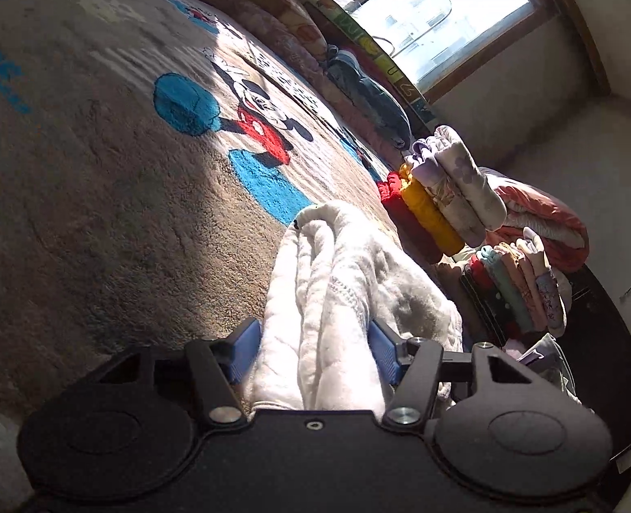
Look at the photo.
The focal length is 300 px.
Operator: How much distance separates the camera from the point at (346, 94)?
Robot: 121.3 cm
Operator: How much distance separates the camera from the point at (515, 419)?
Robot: 4.9 cm
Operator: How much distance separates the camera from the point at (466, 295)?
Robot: 63.2 cm
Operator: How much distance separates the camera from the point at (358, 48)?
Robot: 142.0 cm
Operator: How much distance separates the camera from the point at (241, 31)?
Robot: 87.5 cm
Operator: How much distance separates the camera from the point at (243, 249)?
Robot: 18.8 cm
